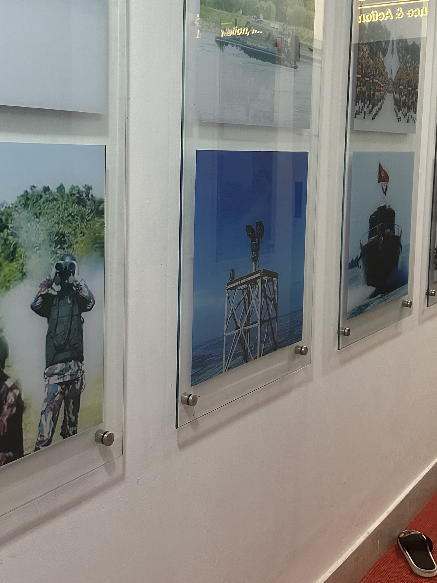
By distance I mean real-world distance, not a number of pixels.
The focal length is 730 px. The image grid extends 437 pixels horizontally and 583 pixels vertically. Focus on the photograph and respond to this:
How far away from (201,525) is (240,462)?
19 cm

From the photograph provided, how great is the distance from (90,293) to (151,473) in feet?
1.52

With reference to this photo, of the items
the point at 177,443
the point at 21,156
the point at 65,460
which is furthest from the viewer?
the point at 177,443

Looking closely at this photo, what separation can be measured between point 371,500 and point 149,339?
1.52 metres

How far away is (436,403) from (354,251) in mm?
1233

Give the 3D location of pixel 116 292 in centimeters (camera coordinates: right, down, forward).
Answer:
(-20, 0, 140)

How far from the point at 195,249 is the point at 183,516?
2.00 feet

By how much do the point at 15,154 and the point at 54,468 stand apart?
1.85 feet

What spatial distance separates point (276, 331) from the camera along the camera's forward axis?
1929 millimetres

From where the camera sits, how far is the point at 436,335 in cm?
316

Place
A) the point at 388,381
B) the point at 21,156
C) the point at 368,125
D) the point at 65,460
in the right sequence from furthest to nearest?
the point at 388,381 → the point at 368,125 → the point at 65,460 → the point at 21,156

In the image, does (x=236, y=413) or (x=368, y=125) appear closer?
(x=236, y=413)

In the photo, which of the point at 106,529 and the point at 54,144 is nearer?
the point at 54,144

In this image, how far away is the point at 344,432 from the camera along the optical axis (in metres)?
2.43

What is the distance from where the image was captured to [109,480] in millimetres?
1465

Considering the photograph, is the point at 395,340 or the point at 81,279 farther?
the point at 395,340

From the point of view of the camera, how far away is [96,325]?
1358 mm

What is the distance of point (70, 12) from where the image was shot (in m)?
1.19

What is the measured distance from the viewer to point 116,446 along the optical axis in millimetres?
1451

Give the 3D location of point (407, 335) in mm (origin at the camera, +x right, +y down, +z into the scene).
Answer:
(715, 163, 2832)

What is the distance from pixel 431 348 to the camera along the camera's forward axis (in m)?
3.11

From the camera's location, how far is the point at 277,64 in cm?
177

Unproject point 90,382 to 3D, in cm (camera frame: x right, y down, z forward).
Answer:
(-24, 17, 137)
